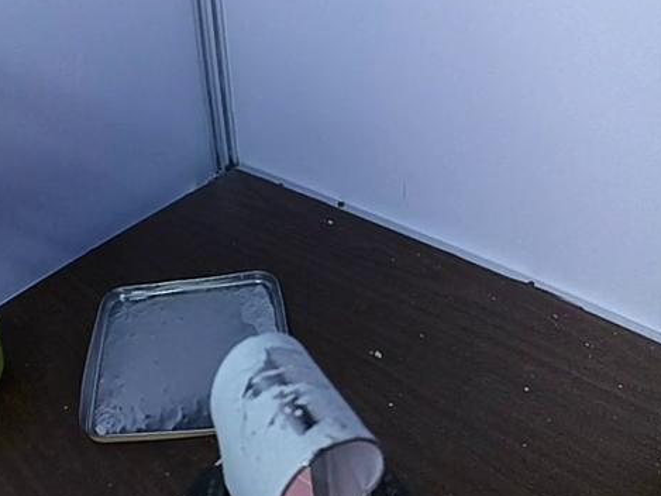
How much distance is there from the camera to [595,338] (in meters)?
0.430

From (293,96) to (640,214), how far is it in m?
0.445

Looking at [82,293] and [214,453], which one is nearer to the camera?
[214,453]

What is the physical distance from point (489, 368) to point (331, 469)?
373 millimetres

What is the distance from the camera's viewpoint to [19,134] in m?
0.461

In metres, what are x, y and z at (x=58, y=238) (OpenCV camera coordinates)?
(-0.352, -0.010, 0.552)

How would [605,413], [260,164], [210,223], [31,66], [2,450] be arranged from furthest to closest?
[260,164] > [210,223] > [31,66] > [605,413] > [2,450]

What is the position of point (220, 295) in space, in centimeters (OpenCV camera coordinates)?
(-11.1, 4.8, 47.5)

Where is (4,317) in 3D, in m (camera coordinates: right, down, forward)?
(-0.357, 0.081, 0.439)

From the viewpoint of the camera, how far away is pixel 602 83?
37.7 cm

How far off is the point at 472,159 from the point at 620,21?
0.220 meters

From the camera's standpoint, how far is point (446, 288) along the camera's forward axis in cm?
49.4

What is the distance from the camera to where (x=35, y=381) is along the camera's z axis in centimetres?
37.7

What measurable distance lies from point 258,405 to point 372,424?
322mm

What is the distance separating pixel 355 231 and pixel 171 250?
8.73 inches

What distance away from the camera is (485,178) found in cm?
50.6

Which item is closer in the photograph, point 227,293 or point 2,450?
point 2,450

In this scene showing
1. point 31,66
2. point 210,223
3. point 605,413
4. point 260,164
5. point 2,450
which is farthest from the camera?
point 260,164

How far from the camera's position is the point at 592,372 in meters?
0.396

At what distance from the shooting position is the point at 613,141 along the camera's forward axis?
15.59 inches

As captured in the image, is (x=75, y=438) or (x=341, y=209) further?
(x=341, y=209)

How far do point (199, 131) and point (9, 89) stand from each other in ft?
1.011

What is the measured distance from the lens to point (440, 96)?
0.489 metres
